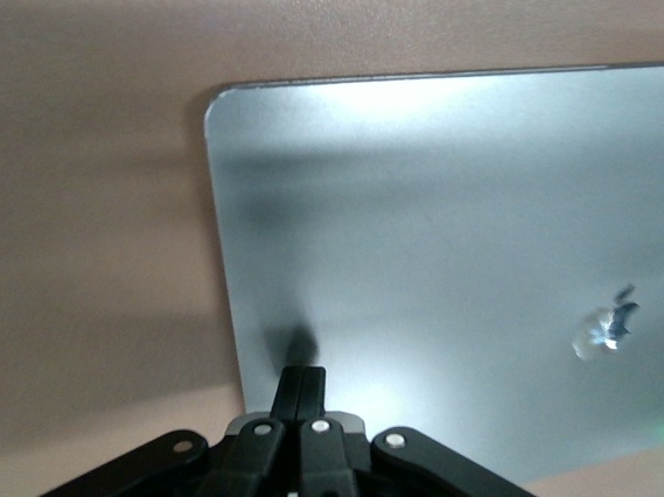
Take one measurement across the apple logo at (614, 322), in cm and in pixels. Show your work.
True size: about 3.5 cm
Edge pixels: (576, 352), (638, 305)
Apparent size = sqrt((638 - 576)^2 + (352 - 305)^2) = 78 px
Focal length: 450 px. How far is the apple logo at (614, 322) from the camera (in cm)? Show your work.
Distance = focal length * true size / apparent size = 450 * 3.5 / 78 = 20.2 cm
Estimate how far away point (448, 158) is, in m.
0.146
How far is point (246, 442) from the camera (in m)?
0.111
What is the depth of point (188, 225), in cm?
14.2
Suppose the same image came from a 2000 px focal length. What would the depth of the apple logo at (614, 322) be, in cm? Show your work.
Distance = focal length * true size / apparent size = 2000 * 3.5 / 78 = 89.7 cm
